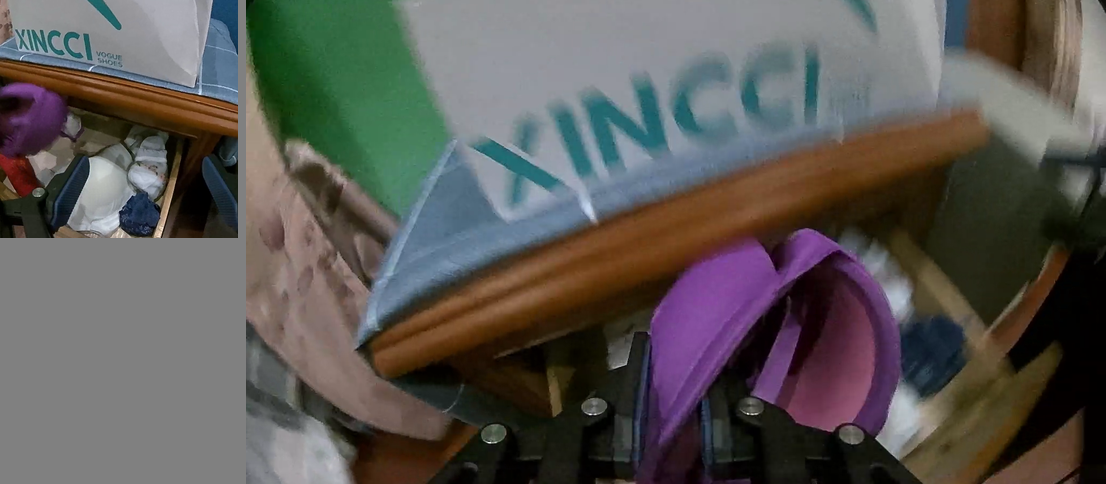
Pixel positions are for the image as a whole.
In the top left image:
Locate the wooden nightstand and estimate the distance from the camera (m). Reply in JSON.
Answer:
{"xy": [148, 100], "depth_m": 0.183}

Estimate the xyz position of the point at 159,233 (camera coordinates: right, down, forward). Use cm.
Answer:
(5.1, 16.5, 21.2)

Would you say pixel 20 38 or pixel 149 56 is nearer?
pixel 149 56

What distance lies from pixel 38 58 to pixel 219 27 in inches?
15.20

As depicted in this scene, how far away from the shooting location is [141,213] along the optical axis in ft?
0.776

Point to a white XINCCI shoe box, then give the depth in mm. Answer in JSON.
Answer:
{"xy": [113, 27], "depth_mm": 162}

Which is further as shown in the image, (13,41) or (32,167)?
(32,167)

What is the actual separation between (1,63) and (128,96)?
0.768 feet

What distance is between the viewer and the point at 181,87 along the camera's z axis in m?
0.176

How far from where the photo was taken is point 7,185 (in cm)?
32.9

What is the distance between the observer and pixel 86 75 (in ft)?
0.654

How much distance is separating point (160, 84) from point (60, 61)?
0.132 metres

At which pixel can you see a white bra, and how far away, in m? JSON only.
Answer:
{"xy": [101, 187], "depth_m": 0.282}

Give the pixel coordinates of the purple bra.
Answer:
(28, 120)

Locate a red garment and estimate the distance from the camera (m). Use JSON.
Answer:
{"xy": [17, 173], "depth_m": 0.296}

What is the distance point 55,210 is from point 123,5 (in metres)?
0.164

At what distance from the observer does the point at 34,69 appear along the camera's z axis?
0.225m

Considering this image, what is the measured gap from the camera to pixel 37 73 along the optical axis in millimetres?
224

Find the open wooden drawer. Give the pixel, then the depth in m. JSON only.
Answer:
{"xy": [165, 199], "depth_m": 0.245}

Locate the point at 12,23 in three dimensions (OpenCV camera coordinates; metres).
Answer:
(-0.181, -0.148, 0.223)

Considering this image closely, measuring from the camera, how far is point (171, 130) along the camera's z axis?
0.806 feet

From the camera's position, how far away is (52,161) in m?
0.369

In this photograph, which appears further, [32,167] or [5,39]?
[5,39]
